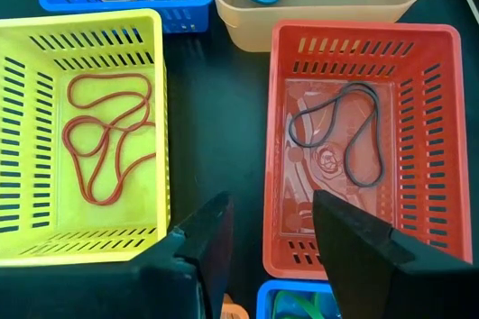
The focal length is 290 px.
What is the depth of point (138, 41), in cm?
20.4
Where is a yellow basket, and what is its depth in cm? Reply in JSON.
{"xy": [38, 227], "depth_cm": 20.6}
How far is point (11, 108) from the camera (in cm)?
19.3
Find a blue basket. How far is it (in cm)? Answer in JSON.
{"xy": [182, 13], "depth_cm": 19.6}
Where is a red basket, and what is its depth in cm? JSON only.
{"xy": [402, 57], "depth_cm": 20.0}
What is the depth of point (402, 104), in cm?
21.7
